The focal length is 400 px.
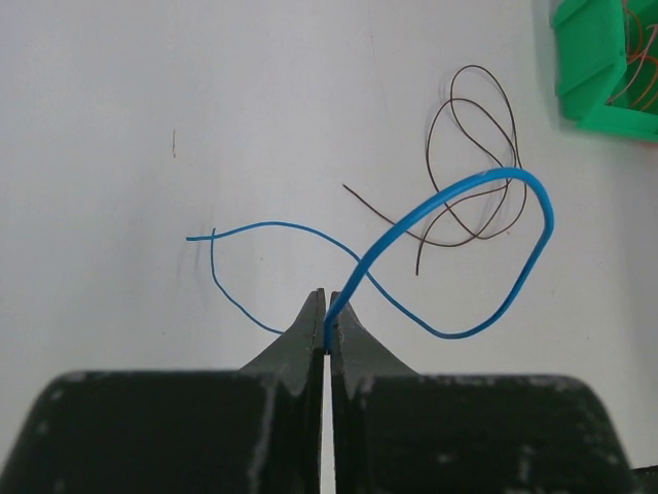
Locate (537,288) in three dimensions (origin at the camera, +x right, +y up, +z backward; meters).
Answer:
(0.216, -0.040, -0.422)

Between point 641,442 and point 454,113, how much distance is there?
0.407m

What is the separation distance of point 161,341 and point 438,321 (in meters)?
0.247

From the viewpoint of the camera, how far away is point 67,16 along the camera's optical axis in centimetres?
33.3

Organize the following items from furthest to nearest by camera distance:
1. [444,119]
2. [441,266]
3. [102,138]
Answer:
[444,119] > [441,266] > [102,138]

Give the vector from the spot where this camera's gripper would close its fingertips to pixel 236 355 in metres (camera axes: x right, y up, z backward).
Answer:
(-0.077, -0.069, -0.182)

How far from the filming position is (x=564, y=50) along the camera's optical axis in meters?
0.471

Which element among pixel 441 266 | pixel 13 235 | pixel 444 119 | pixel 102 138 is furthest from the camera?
pixel 444 119

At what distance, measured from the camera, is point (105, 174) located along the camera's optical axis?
0.324 metres

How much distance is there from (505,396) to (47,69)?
0.412 m

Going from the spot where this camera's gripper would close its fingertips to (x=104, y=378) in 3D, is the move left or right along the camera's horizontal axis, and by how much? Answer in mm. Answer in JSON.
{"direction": "left", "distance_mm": 18}

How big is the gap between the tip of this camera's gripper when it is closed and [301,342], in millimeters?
55

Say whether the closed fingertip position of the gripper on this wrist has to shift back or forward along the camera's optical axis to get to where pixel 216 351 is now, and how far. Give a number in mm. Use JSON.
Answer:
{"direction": "forward", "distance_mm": 178}

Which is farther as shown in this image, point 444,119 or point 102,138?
point 444,119

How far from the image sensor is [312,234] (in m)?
0.363

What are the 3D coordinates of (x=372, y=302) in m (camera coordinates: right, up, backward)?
(0.037, -0.047, -0.370)

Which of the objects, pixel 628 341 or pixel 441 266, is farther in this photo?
pixel 628 341

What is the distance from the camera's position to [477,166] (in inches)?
16.72

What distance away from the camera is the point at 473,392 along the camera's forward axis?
33 millimetres

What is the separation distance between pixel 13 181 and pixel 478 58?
461mm

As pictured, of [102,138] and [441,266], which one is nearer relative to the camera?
[102,138]

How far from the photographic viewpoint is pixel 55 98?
32.2cm

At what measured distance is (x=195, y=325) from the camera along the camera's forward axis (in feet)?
1.070

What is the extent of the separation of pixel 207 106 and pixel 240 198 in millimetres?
87

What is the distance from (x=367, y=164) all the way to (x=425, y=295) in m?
0.138

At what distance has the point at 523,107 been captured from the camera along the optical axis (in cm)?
45.3

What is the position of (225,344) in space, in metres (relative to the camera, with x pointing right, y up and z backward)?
(-0.088, -0.077, -0.330)
